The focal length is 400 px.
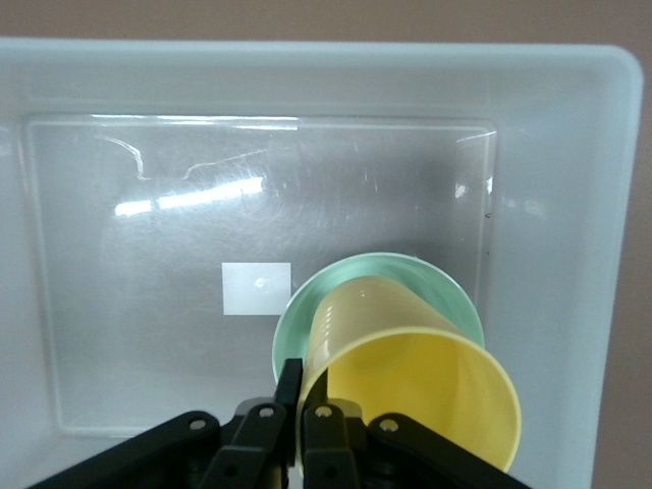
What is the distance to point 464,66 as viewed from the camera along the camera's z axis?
0.160m

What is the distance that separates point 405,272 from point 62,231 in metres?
0.221

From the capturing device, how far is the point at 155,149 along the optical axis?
0.248 metres

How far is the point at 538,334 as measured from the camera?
20.8cm

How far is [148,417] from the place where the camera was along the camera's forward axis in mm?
277

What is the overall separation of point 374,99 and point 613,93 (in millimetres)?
108

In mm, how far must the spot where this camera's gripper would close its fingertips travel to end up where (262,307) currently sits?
110

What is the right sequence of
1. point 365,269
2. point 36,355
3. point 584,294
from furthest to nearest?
point 36,355 → point 365,269 → point 584,294

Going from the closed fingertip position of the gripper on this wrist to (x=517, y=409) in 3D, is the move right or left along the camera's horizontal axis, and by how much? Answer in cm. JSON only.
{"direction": "right", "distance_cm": 7.5}

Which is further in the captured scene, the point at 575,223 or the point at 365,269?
the point at 365,269

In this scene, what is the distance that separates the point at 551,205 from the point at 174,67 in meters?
0.188

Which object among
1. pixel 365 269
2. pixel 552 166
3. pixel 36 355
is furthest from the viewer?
pixel 36 355

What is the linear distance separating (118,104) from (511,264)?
9.91 inches

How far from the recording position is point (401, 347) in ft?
0.719

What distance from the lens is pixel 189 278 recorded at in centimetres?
26.2

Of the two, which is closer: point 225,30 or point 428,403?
point 428,403

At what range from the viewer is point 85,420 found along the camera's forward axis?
27.6 centimetres

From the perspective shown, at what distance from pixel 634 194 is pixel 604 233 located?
136 mm

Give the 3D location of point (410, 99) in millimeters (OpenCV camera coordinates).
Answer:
(44, -81, 212)

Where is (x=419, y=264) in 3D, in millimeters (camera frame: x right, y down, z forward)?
(50, 9, 220)

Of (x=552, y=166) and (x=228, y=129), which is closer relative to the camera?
(x=552, y=166)

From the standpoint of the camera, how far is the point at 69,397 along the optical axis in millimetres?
273

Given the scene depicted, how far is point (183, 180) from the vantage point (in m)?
0.252

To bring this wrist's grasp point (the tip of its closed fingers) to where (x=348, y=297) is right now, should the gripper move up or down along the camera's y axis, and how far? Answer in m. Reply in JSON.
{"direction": "up", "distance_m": 0.040}

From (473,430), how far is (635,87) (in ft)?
0.481

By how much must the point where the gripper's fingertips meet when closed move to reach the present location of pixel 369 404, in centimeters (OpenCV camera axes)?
(3.1, 1.8, 3.8)

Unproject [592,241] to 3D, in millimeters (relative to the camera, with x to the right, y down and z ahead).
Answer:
(114, -3, 170)
